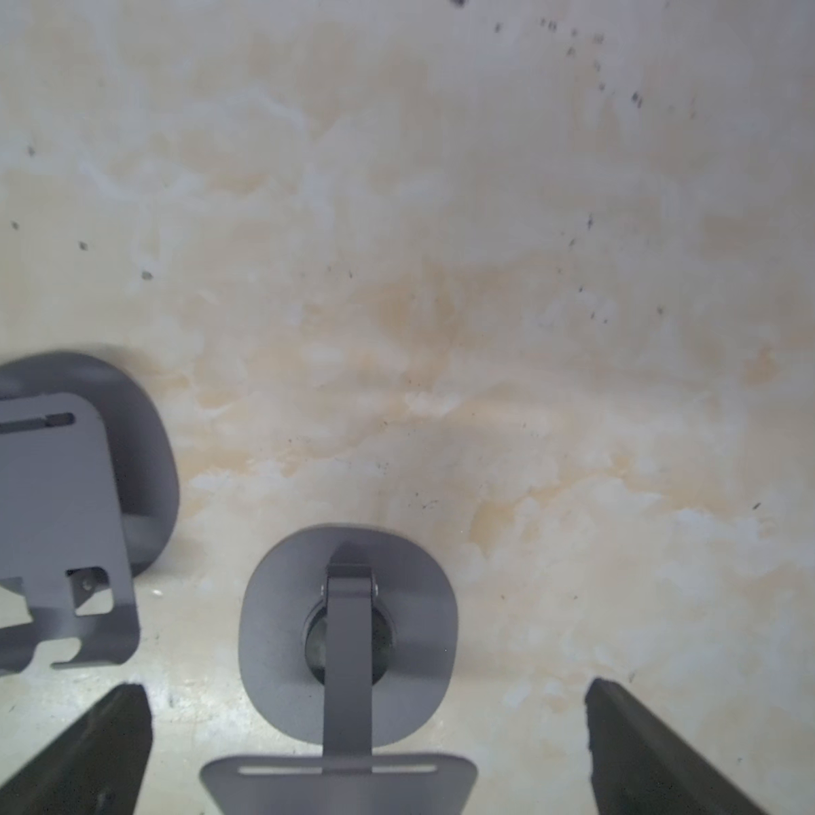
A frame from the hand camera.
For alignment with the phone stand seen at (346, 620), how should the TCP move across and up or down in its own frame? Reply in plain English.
To center the phone stand seen at (346, 620) on the tool axis, the gripper moves 9 millimetres to the left and 32 millimetres down.
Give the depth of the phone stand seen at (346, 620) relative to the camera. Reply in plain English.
Looking through the camera, the phone stand seen at (346, 620) is about 152 millimetres away.
